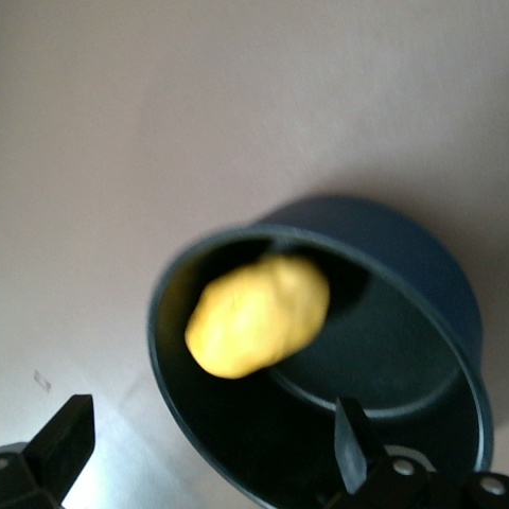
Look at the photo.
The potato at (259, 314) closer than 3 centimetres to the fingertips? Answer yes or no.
no

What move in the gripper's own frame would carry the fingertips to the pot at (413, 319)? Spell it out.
eleven centimetres right, then two centimetres up, then seven centimetres forward

